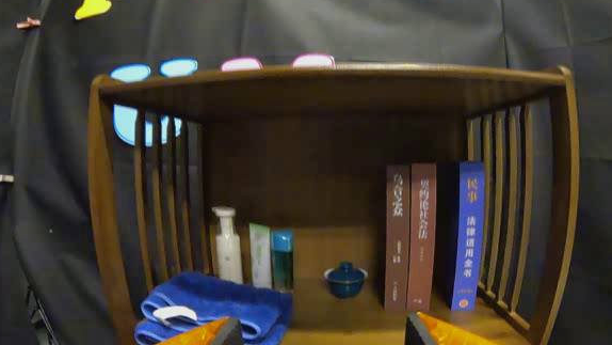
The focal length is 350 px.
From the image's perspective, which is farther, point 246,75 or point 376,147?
point 376,147

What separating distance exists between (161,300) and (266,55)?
2.870 feet

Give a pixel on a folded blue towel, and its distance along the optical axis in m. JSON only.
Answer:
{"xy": [216, 310], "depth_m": 0.417}

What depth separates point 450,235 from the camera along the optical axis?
0.517 meters

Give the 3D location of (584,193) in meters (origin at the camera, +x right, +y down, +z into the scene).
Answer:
(0.783, 0.064, 0.751)

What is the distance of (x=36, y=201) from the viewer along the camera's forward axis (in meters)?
1.036

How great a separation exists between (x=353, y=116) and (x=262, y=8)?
2.121ft

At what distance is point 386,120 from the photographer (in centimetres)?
68.2

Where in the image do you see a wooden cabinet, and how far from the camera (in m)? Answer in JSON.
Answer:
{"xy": [328, 230], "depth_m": 0.693}

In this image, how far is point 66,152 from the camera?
3.475 feet

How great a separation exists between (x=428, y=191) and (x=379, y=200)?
7.16 inches

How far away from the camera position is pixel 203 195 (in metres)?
0.695

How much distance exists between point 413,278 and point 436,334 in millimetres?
429

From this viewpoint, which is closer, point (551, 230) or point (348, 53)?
point (551, 230)

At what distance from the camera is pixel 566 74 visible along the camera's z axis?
0.312 m

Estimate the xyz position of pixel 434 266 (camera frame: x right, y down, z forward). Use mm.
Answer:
(235, 198, 590)

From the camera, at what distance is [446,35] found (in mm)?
1001

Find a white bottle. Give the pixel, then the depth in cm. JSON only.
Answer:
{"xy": [225, 245], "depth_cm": 59.3}

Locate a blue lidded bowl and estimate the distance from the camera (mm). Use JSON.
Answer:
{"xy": [345, 279], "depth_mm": 564}

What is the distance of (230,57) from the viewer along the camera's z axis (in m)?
1.040

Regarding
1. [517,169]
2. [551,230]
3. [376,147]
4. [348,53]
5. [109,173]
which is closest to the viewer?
[551,230]
